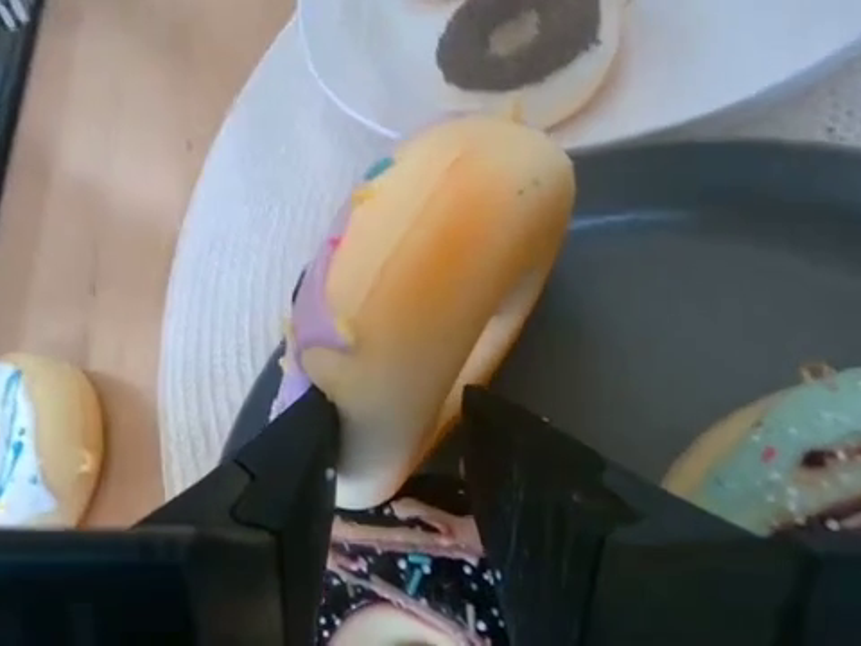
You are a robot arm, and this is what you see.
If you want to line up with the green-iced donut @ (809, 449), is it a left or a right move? Right
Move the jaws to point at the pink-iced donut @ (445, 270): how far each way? 0.004 meters to the right; 0.032 meters up
